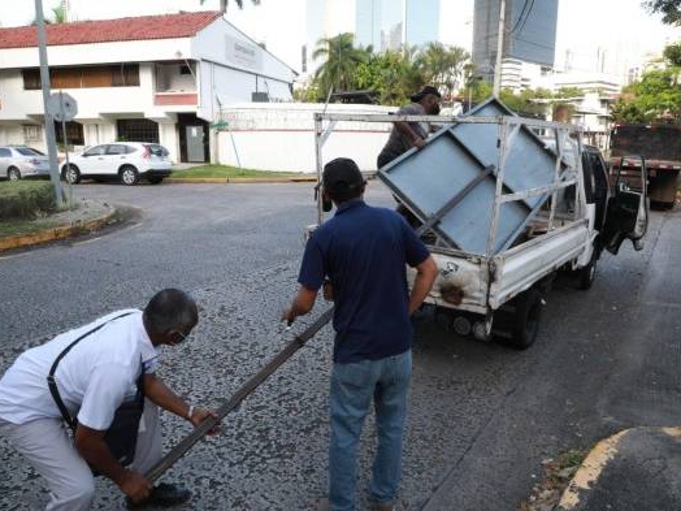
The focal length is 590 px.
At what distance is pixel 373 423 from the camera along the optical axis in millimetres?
3713

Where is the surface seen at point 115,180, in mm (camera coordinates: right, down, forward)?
(-8131, -2721, 21548)

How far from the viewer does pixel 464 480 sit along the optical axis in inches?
123

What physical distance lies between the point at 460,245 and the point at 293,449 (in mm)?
2070

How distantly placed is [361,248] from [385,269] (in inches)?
5.5

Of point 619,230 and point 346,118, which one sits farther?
point 619,230

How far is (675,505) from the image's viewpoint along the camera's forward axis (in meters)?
2.71

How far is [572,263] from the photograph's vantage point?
6.18 m

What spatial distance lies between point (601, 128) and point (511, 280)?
62358mm

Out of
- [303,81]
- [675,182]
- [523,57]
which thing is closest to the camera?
[675,182]

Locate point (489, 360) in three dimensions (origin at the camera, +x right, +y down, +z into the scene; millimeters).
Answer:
(1210, 855, 4777)

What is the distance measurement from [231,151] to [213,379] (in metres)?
23.3

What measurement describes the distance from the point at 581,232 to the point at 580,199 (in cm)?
41

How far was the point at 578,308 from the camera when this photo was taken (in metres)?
6.27

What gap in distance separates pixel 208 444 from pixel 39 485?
878mm

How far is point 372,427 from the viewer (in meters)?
3.67

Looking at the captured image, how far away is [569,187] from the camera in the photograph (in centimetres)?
658

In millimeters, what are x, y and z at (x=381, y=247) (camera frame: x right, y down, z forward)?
(174, -33, 2504)

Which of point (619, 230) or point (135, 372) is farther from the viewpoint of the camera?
point (619, 230)

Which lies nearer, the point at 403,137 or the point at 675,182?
the point at 403,137

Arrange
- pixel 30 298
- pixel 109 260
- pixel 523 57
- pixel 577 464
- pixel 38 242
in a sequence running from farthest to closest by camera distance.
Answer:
pixel 523 57, pixel 38 242, pixel 109 260, pixel 30 298, pixel 577 464

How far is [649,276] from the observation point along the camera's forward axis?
25.1 ft

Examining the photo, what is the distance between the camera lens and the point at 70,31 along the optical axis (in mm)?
29820
